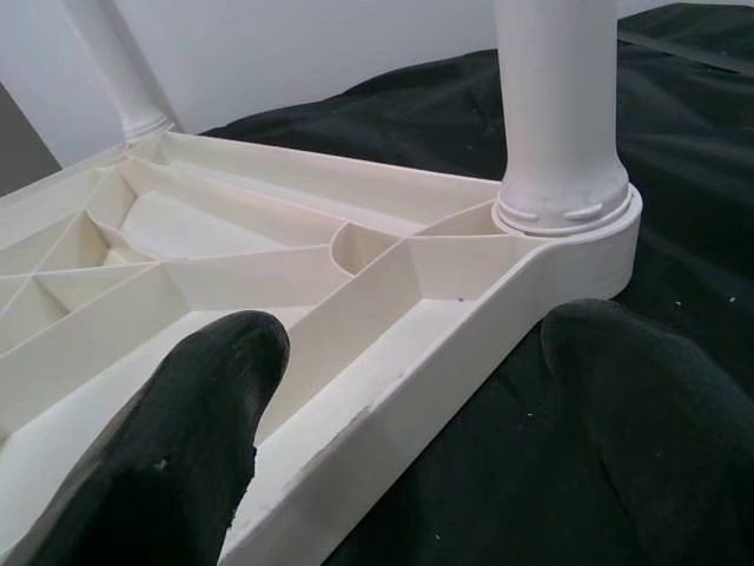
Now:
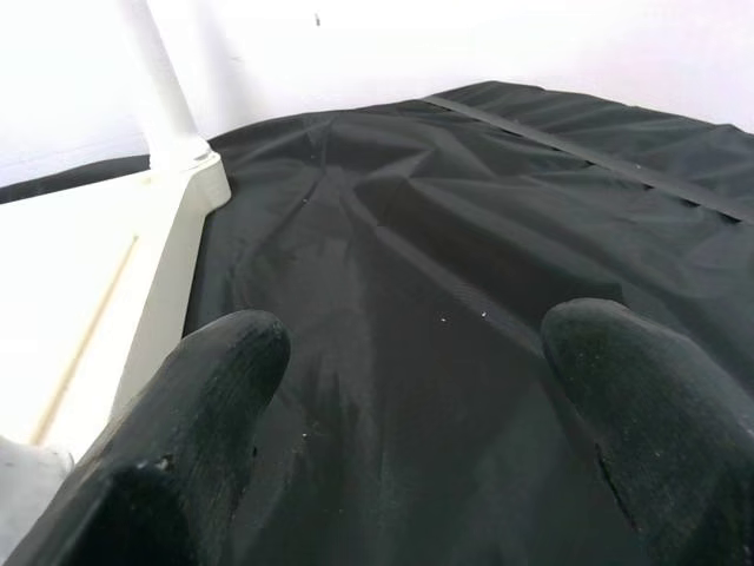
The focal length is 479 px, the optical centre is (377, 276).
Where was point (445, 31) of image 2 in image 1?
out of view
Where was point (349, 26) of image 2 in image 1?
out of view
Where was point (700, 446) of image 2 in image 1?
on the gripper
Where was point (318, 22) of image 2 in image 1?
out of view
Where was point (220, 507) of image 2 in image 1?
on the gripper
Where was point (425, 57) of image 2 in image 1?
out of view
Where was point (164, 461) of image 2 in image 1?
on the gripper
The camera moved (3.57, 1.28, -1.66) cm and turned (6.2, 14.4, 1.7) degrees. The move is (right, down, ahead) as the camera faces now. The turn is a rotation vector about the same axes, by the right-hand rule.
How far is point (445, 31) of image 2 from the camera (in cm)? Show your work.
Same point in image 1: out of view, so can't triangulate
Depth: about 49.7 cm
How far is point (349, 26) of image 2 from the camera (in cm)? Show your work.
Same point in image 1: out of view, so can't triangulate
Depth: about 48.6 cm
